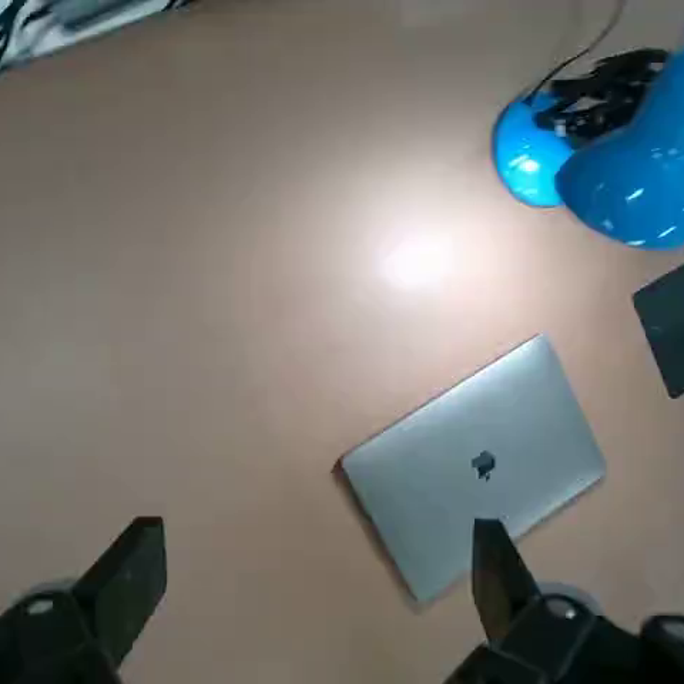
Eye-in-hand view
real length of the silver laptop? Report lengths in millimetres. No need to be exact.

The longest side of the silver laptop is approximately 299 millimetres.

